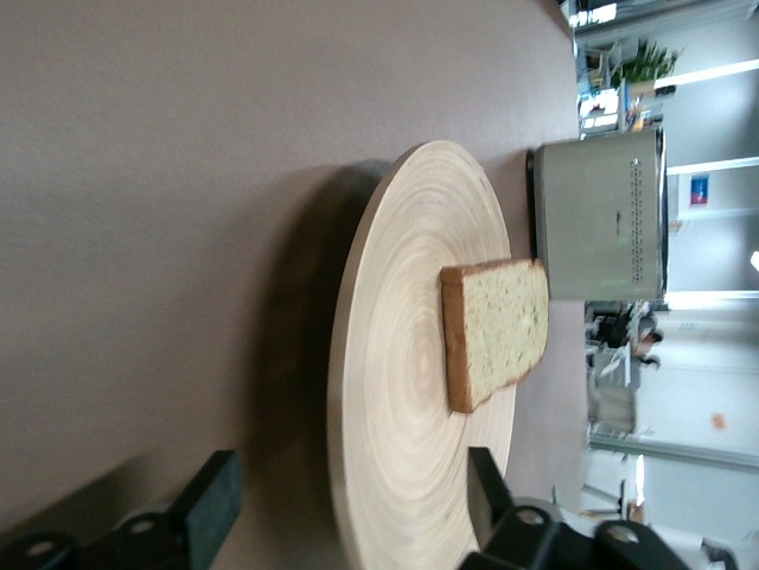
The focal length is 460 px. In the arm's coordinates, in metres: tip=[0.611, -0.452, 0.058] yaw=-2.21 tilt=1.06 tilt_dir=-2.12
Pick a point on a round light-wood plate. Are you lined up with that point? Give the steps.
Round light-wood plate: at (399, 444)
Where the gripper would land if lowered straight down: (242, 440)
Gap right in the image: about 0.099 m
Gap up in the image: about -0.029 m
Image right, in the arm's axes = (cos(yaw), sin(yaw)) = (cos(-2.21), sin(-2.21)) = (-0.597, -0.803)
Image up, in the arm's axes = (-sin(yaw), cos(yaw)) = (0.803, -0.597)
Move = gap right * image right + gap up * image up = 0.099 * (-0.597, -0.803) + (-0.029) * (0.803, -0.597) = (-0.082, -0.062) m
Goal = tip + move = (0.611, -0.452) + (-0.082, -0.062) = (0.529, -0.514) m
Distance to move = sqrt((-0.082)^2 + (-0.062)^2) = 0.103 m
Lined up (within 0.02 m)? 0.103 >= 0.02, so no
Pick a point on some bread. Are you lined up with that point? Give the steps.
Bread: at (496, 299)
Where the gripper would land if lowered straight down: (242, 440)
Gap right in the image: about 0.220 m
Gap up in the image: about 0.051 m
Image right, in the arm's axes = (cos(yaw), sin(yaw)) = (cos(-2.21), sin(-2.21)) = (-0.597, -0.803)
Image up, in the arm's axes = (-sin(yaw), cos(yaw)) = (0.803, -0.597)
Move = gap right * image right + gap up * image up = 0.220 * (-0.597, -0.803) + 0.051 * (0.803, -0.597) = (-0.090, -0.207) m
Goal = tip + move = (0.611, -0.452) + (-0.090, -0.207) = (0.521, -0.659) m
Distance to move = sqrt((-0.090)^2 + (-0.207)^2) = 0.226 m
Lined up (within 0.02 m)? 0.226 >= 0.02, so no
